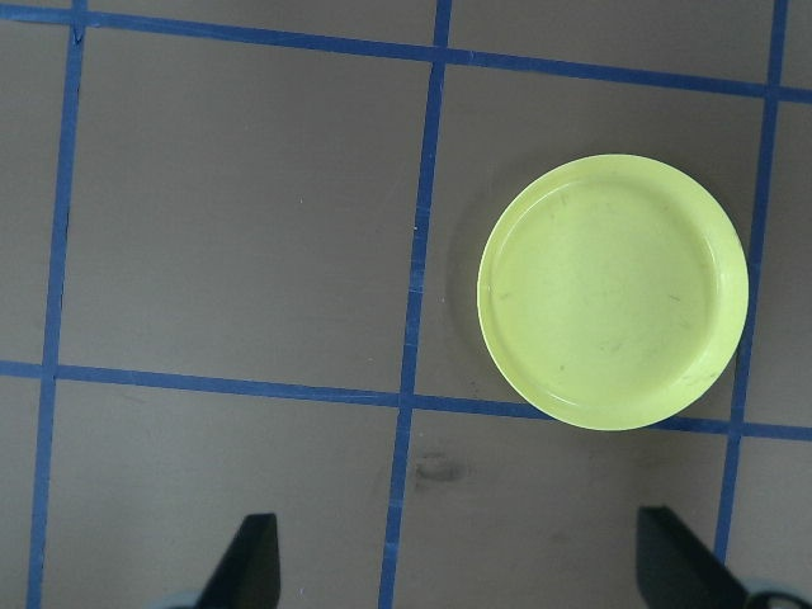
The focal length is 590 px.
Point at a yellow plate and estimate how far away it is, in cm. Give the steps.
Position in the image: (613, 284)
Endpoints: (612, 155), (612, 429)
Size in pixels = 429 - 155 = 274 px
Physical size: about 18.4 cm
Depth = focal length * physical size / size in pixels = 590 * 18.4 / 274 = 39.6 cm
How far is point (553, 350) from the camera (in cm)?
40.5
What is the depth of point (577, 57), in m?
0.399
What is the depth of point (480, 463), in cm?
41.1
